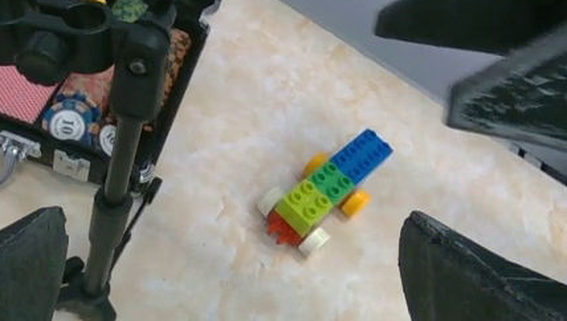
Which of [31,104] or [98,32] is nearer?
[98,32]

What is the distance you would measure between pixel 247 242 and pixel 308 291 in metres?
0.063

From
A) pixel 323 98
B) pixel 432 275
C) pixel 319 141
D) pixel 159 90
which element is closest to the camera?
pixel 432 275

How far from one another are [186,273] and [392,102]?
1.055 ft

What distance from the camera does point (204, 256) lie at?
0.455 m

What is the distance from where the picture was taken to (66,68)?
197mm

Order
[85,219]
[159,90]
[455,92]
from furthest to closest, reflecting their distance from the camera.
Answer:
1. [85,219]
2. [159,90]
3. [455,92]

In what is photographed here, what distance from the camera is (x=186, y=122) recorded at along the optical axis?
527mm

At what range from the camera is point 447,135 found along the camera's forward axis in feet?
2.118

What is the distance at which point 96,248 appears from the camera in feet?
1.011

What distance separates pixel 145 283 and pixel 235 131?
0.177 meters

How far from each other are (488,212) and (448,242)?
50.8 cm

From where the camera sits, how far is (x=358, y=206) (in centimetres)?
51.4

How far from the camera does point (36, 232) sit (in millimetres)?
123

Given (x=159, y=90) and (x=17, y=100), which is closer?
(x=159, y=90)

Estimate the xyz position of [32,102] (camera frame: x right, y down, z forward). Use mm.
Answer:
(-206, -47, 450)

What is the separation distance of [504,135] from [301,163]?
36.9cm

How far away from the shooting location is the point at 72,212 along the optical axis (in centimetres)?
43.5

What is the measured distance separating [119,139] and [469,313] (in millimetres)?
169

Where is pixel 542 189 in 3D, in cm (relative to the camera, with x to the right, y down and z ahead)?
(27.8, 3.0, 64.8)

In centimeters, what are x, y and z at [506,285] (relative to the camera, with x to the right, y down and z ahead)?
(3.6, 2.1, 9.8)

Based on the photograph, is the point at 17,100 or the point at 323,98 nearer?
the point at 17,100

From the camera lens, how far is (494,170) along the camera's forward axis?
0.639 m
